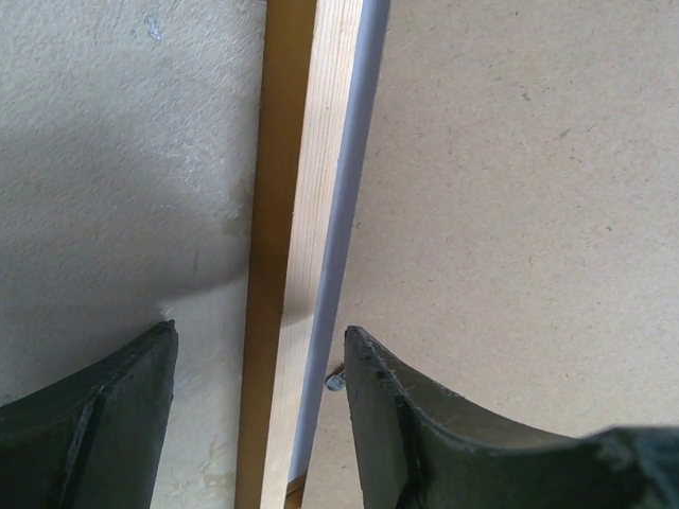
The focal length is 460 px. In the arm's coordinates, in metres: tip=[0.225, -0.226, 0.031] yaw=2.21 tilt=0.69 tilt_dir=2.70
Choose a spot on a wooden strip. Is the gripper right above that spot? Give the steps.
Wooden strip: at (310, 27)
Spot straight below the gripper: (230, 305)
Error right in the image: about 0.015 m
Error up in the image: about 0.089 m
Image right, in the arm's axes = (cos(yaw), sin(yaw)) = (cos(2.21), sin(2.21)) = (-0.597, 0.803)
Image up, in the arm's axes = (-sin(yaw), cos(yaw)) = (-0.803, -0.597)
Move = error right * image right + error up * image up = 0.015 * (-0.597, 0.803) + 0.089 * (-0.803, -0.597) = (-0.080, -0.041) m
Target = tip + move = (0.225, -0.226) + (-0.080, -0.041) = (0.145, -0.267) m
Length of the move = sqrt((-0.080)^2 + (-0.041)^2) = 0.090 m
Lined up (within 0.02 m)? 0.090 >= 0.02, so no
